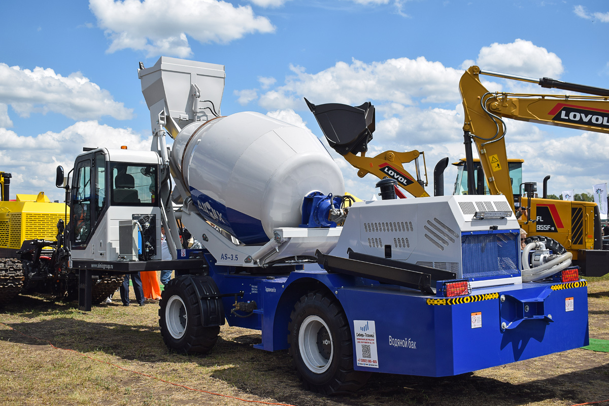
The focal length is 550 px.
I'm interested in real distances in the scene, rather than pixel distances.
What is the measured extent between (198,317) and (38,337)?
3.69 metres

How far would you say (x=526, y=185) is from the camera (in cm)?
1179

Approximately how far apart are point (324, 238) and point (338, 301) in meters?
1.52

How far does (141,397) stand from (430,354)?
10.4 ft

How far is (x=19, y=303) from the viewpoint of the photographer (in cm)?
1341

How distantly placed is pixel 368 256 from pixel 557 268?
2.01 meters

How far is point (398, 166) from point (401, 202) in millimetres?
7830

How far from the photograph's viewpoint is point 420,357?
16.7 feet

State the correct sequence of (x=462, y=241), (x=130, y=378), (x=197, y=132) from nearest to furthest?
(x=462, y=241)
(x=130, y=378)
(x=197, y=132)

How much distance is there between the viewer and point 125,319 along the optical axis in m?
11.3

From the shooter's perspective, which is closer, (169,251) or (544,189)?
(169,251)

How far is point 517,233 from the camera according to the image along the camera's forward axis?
6.04 meters

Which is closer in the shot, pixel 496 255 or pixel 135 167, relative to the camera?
pixel 496 255

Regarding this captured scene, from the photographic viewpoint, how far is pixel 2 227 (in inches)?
519

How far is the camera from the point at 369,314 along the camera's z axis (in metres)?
5.53

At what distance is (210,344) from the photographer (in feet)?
25.8

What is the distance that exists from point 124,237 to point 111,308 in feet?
15.4

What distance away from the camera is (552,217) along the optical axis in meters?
14.3

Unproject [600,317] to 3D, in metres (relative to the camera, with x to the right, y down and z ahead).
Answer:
(5.99, 2.31, 11.22)

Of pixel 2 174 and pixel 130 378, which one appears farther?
pixel 2 174

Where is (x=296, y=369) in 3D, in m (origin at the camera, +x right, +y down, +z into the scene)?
(-0.10, 1.93, 6.44)

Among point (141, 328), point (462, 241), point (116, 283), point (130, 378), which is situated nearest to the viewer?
point (462, 241)

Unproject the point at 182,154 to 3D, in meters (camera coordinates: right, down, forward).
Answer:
(-1.93, -0.77, 8.78)
